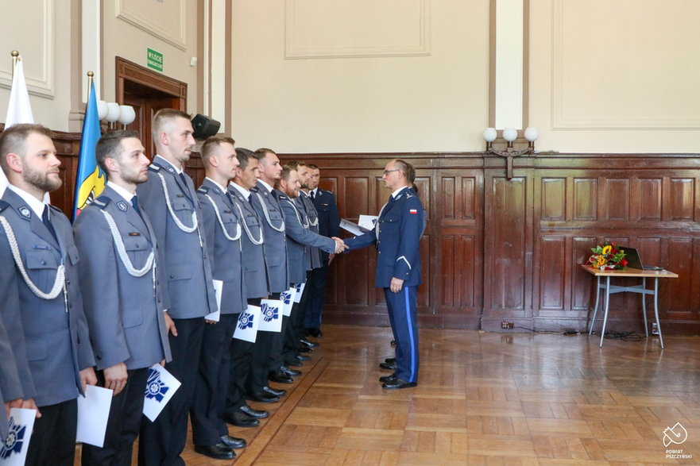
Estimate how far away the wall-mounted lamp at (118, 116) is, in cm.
518.0
